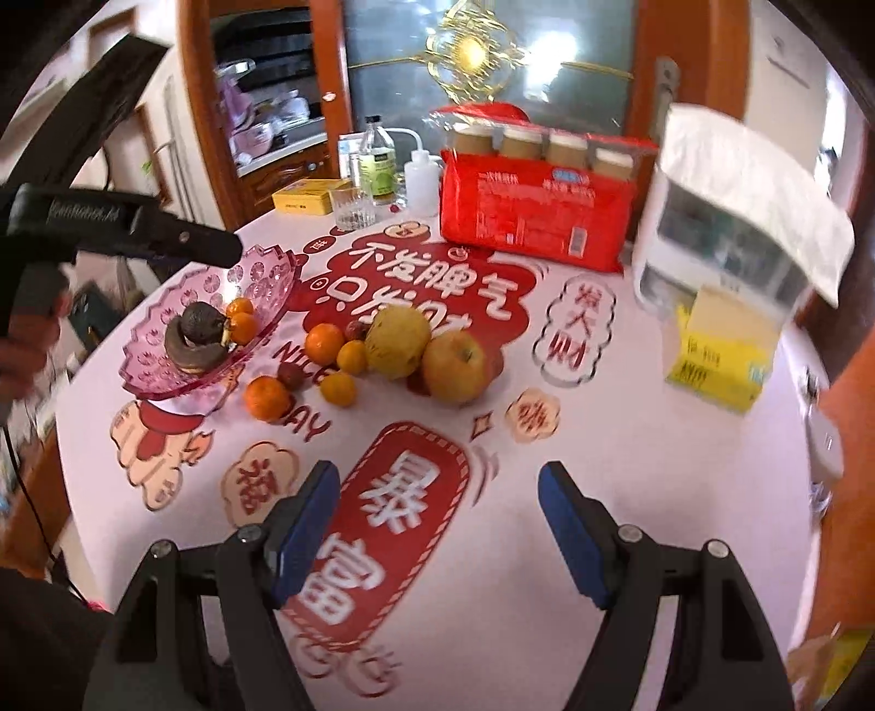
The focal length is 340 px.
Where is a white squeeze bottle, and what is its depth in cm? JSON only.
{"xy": [420, 174], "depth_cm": 52.6}
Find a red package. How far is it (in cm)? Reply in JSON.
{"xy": [536, 208], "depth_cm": 41.9}
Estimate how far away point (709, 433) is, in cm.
28.2
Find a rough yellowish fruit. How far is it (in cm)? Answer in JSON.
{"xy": [399, 334], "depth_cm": 29.8}
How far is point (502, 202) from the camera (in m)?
0.430
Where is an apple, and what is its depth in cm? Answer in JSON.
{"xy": [457, 366], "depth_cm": 28.5}
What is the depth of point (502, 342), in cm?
37.4
